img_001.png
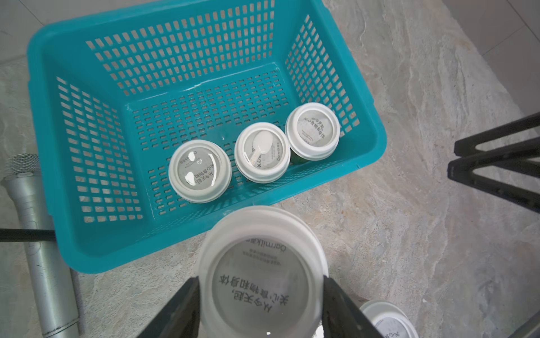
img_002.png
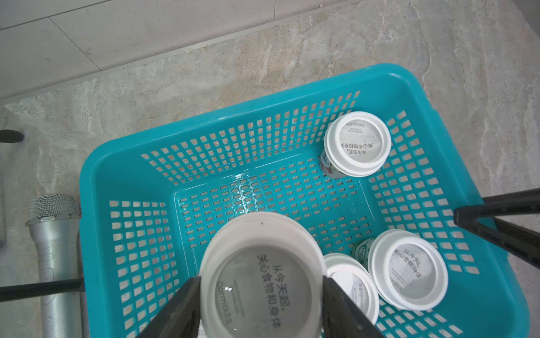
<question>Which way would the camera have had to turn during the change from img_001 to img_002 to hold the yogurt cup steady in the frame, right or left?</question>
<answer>right</answer>
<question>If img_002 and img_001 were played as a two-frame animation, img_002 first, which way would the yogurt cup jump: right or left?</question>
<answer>left</answer>
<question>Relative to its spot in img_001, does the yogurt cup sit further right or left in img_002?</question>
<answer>right</answer>
